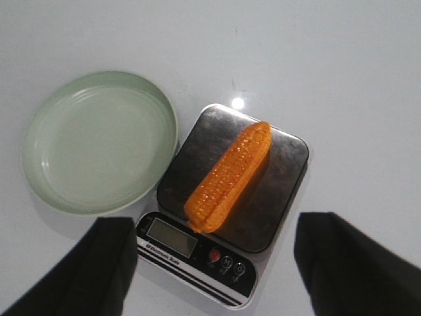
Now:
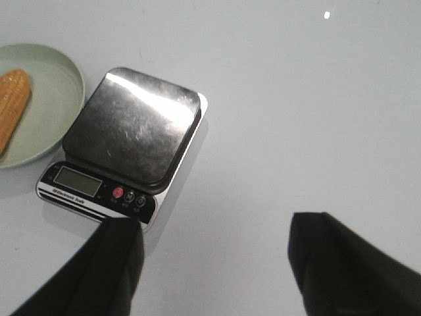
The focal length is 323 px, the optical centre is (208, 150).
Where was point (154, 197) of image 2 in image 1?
[255, 265]
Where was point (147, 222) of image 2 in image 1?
[248, 296]
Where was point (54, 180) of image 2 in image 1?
[148, 234]
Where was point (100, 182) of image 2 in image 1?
[196, 240]
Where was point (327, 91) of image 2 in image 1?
out of view
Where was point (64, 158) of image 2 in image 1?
[157, 209]
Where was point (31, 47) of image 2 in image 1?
[120, 74]
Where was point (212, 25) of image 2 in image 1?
[315, 47]
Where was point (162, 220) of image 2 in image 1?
[259, 288]
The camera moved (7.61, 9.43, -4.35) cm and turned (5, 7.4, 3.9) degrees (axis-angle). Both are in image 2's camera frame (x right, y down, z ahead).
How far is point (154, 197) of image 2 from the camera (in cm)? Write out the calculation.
Match in image 1: (255, 265)
Lens distortion: small
Without the rotation = (255, 265) rotated by (-5, -7.4, -3.9) degrees = (223, 294)
Parallax in y = 294 - 197 = 97 px
Pixels from centre = 294 - 150 = 144 px
Depth = (focal length * move down - pixels from centre * move ahead) / parallax = (323 * 9.43 - 144 * (-4.35)) / 97 = (3045.89 - (-626.4)) / 97 = 3672.29 / 97 = 37.9 cm
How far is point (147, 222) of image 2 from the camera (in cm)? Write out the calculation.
Match in image 1: (248, 296)
Lens distortion: small
Without the rotation = (248, 296) rotated by (-5, -7.4, -3.9) degrees = (218, 328)
Parallax in y = 328 - 222 = 106 px
Pixels from centre = 328 - 150 = 178 px
Depth = (focal length * move down - pixels from centre * move ahead) / parallax = (323 * 9.43 - 178 * (-4.35)) / 106 = (3045.89 - (-774.3)) / 106 = 3820.19 / 106 = 36.0 cm
